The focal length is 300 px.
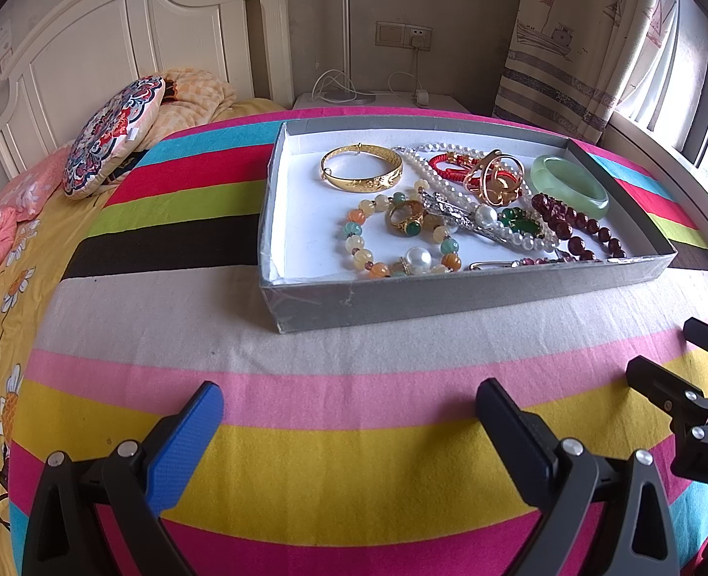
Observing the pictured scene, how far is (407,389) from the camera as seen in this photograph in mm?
117

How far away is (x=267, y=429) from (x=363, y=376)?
45 millimetres

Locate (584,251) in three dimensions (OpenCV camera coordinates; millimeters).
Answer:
(139, -24, 143)

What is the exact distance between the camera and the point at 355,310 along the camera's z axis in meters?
0.12

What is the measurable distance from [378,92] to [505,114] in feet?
1.31

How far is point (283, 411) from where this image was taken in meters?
0.11

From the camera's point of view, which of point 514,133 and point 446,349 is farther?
point 514,133

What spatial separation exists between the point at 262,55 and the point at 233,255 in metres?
0.89

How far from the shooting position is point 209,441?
0.09m

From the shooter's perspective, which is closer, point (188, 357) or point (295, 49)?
point (188, 357)

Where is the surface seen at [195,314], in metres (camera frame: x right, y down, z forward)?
(-0.080, 0.013, 0.138)

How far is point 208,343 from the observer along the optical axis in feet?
0.42

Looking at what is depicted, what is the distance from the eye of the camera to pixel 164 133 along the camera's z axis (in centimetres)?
54.9

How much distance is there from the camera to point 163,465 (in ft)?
0.20

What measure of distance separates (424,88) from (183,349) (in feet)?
3.35

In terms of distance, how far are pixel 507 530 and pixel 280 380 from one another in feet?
0.37

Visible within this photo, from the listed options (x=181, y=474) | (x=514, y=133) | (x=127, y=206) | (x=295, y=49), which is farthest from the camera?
(x=295, y=49)

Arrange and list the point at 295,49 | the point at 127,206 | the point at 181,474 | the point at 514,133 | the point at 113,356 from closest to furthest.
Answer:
1. the point at 181,474
2. the point at 113,356
3. the point at 127,206
4. the point at 514,133
5. the point at 295,49

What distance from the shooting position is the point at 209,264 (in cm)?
15.9

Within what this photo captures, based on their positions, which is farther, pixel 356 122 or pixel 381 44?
pixel 381 44

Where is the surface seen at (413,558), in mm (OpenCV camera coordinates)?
(22, 95, 74)

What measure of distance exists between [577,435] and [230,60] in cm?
107.8

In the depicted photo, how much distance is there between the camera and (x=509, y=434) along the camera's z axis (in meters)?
0.08
